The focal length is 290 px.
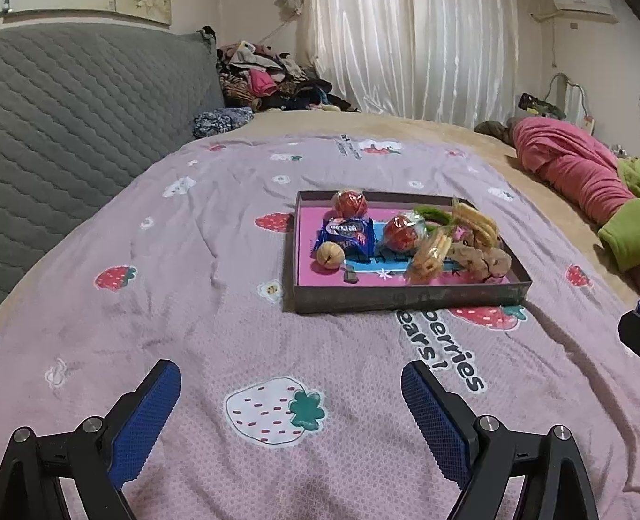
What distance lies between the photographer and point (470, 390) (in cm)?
21.4

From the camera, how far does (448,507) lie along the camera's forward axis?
128mm

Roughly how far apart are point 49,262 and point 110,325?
25.5cm

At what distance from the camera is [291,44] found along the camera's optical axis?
2.08m

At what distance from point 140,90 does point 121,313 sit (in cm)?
84.9

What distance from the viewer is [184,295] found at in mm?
300

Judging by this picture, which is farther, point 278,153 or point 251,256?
point 278,153

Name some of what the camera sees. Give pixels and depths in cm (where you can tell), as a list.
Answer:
- blue snack packet [347,231]: 37.8 cm
- walnut [329,255]: 33.8 cm
- dark shallow tray [410,297]: 30.0 cm
- grey quilted headboard [16,148]

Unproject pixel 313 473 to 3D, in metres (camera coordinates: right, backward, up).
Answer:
(-0.001, -0.160, -0.146)

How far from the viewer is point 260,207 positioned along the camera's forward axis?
481mm

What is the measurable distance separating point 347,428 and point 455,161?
798 millimetres

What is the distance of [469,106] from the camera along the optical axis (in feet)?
7.80

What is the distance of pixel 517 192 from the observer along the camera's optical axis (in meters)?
0.61

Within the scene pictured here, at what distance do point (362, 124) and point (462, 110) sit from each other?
6.507ft

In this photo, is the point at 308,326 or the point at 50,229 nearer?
the point at 308,326

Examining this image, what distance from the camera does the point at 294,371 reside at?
233mm

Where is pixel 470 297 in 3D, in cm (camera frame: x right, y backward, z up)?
(17.7, -30.4, -4.0)

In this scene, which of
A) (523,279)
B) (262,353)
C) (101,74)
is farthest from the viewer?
(101,74)
